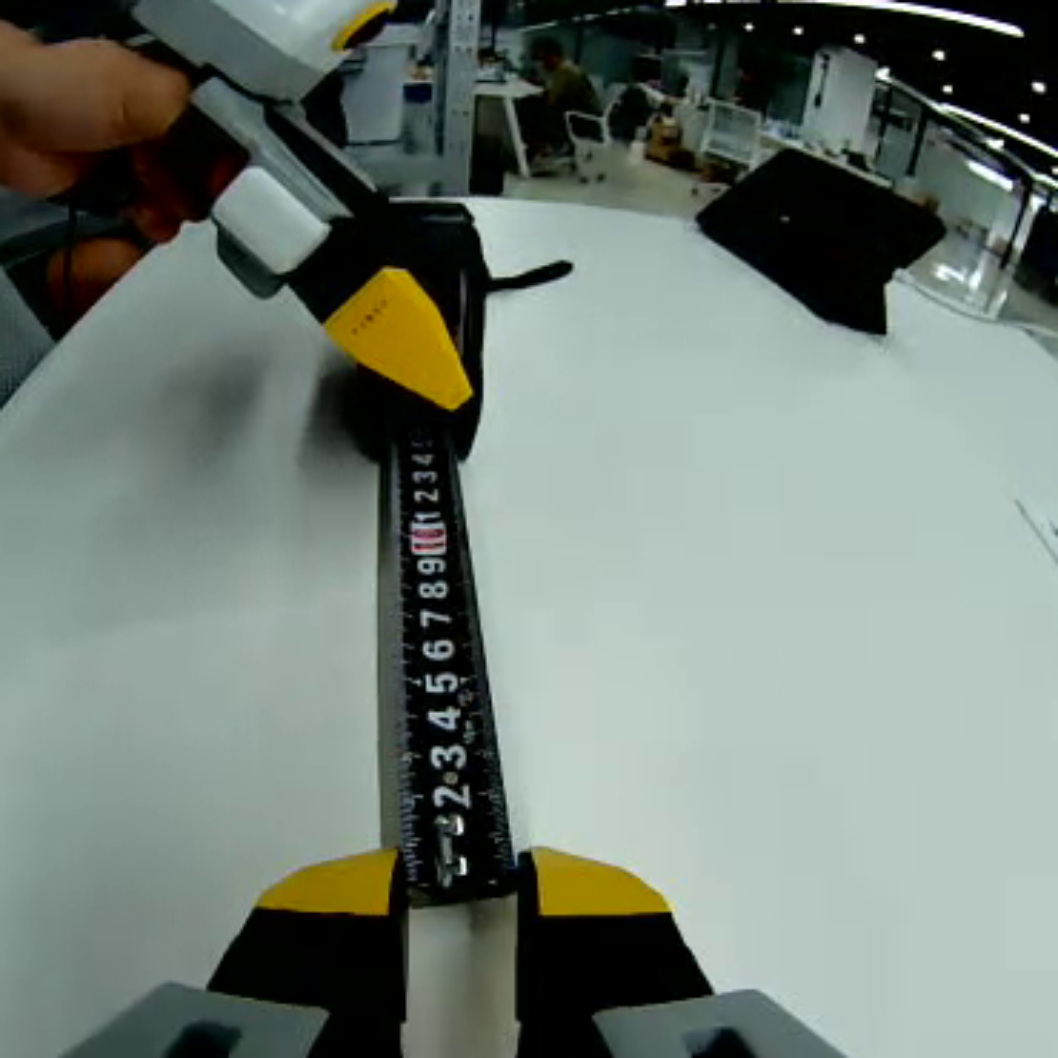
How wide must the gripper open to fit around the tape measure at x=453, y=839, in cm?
2.4
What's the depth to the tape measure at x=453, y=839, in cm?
11.3
